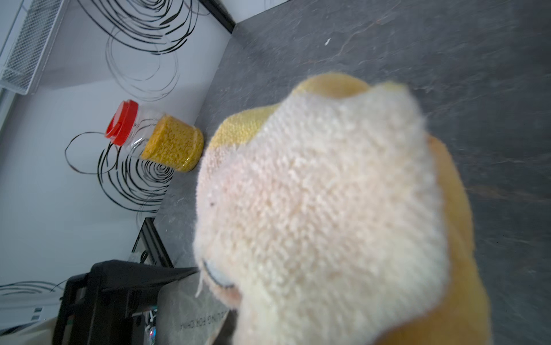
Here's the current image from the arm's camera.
Prompt: Please give distance of the surface at (54, 67) from the surface at (452, 110). (Unit: cm)
Response: 80.4

Prompt: Distance from camera: which is greater, the surface at (155, 82) or the surface at (452, 110)?
Response: surface at (155, 82)

Prompt: Is the surface at (68, 76) further away from the camera than the surface at (198, 38)?
Response: Nope.

Prompt: Let me know the depth of the surface at (391, 141). (Unit: cm)
Response: 4.7

